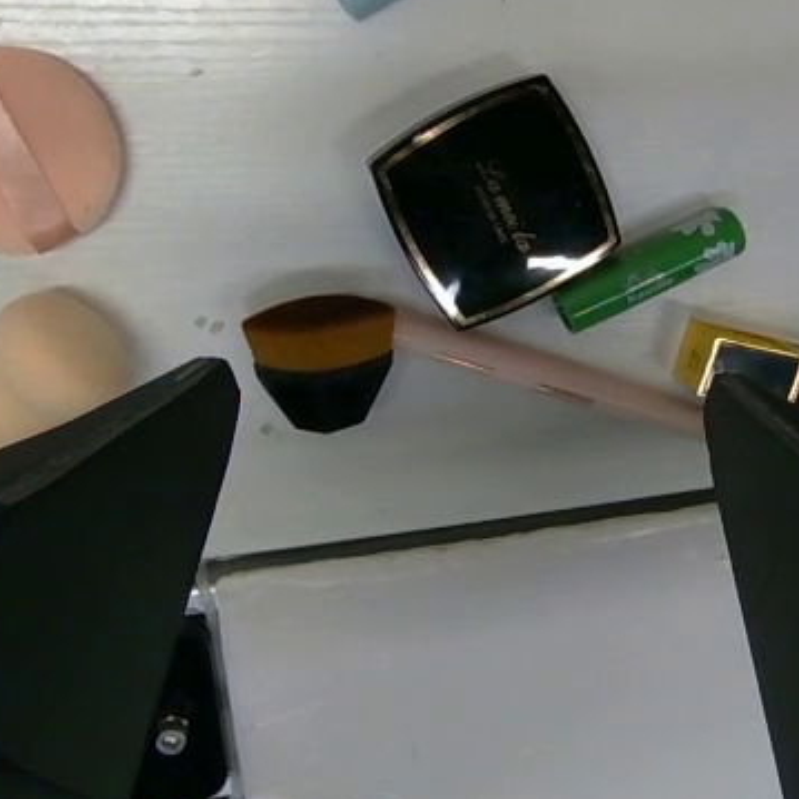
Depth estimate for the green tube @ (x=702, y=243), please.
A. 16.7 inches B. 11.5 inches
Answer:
B. 11.5 inches
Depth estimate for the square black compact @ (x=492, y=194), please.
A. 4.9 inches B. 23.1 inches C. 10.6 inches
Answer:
C. 10.6 inches
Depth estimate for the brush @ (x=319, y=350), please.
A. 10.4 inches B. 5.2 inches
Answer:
A. 10.4 inches
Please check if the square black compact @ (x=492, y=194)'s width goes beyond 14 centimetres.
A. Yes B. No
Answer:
B. No
